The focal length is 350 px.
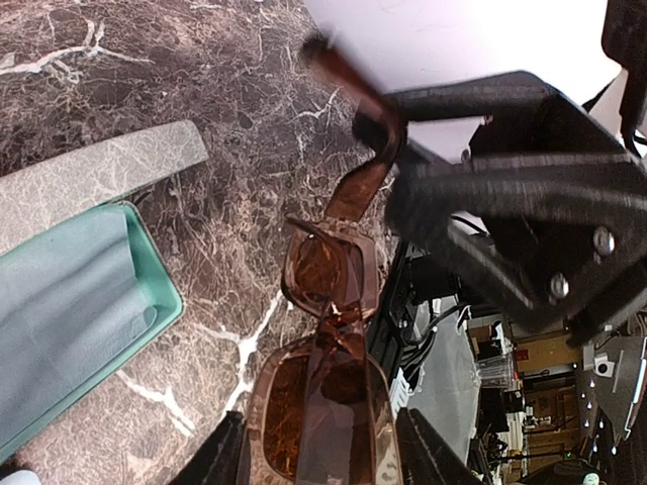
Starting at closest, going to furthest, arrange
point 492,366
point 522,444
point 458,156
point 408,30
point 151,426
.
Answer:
point 151,426 → point 408,30 → point 458,156 → point 492,366 → point 522,444

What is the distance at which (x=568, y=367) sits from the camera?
3.420m

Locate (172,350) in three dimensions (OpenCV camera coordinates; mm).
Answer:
(-78, 58, 174)

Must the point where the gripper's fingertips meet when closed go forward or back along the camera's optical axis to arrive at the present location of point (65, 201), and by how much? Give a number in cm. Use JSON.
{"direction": "back", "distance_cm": 2.1}

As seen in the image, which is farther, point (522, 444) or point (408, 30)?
point (522, 444)

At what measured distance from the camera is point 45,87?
134 mm

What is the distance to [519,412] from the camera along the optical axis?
3190 millimetres

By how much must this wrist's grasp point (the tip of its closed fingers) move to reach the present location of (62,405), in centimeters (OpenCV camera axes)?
(-10.5, 1.1, 1.1)

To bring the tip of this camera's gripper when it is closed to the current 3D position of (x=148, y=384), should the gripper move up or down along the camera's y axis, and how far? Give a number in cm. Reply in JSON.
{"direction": "down", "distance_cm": 1.9}

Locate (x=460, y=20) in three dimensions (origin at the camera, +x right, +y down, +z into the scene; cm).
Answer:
(23.1, -35.5, 43.9)

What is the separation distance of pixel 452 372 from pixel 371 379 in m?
0.590

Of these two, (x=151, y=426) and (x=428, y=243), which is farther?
(x=151, y=426)

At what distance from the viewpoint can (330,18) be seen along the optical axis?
48.0 cm

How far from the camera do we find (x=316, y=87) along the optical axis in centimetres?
39.9

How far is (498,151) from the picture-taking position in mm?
118

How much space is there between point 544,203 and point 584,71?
0.569 m

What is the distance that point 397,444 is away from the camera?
7.3cm

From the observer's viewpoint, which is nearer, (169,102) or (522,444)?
(169,102)

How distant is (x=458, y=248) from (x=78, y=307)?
15.5 centimetres

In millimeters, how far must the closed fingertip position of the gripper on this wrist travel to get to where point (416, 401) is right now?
383

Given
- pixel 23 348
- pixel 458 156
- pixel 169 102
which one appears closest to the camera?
pixel 23 348

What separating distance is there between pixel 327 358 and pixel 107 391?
0.388 feet

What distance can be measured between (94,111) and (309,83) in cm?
28.3

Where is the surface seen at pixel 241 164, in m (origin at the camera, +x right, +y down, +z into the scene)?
(-0.056, -0.061, 0.256)

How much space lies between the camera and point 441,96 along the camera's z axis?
0.100 meters

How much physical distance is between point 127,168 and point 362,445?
9.7 cm

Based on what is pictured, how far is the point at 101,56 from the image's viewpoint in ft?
0.544
